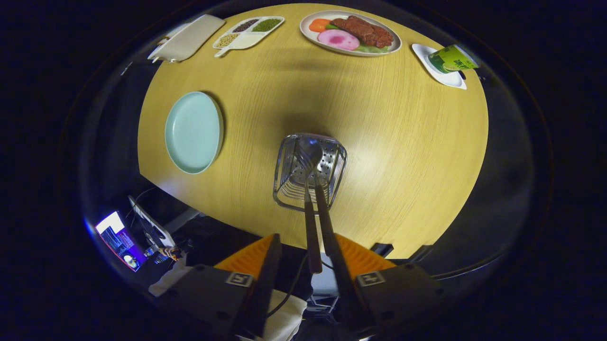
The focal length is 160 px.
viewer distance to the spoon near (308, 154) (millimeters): 252
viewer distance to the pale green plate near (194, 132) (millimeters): 278
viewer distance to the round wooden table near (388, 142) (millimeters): 238
